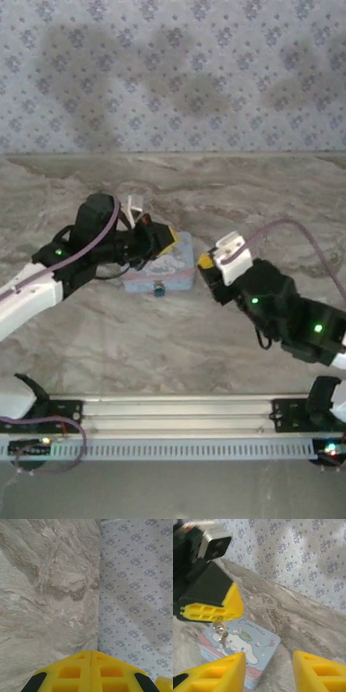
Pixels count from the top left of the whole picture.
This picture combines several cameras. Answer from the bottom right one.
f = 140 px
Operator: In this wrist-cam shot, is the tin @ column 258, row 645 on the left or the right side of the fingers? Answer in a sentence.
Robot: The tin @ column 258, row 645 lies to the gripper's left.
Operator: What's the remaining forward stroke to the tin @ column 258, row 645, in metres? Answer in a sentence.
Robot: Along where the gripper points, the separation between its tips and the tin @ column 258, row 645 is 0.197 m.
